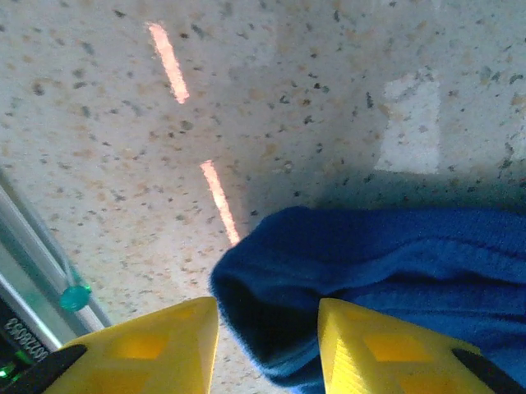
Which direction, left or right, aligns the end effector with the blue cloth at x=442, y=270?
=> right
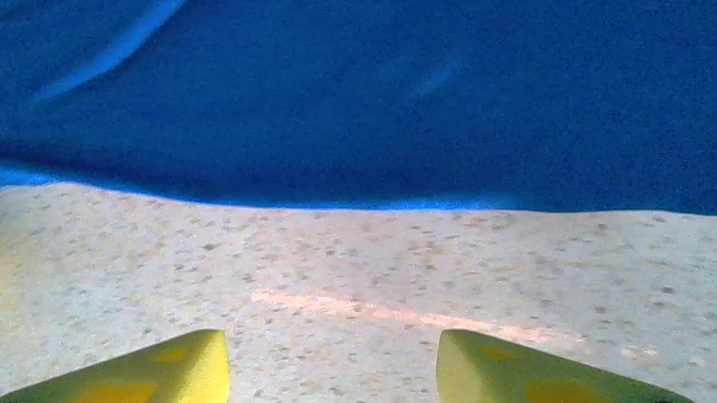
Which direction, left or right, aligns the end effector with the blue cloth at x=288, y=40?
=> left
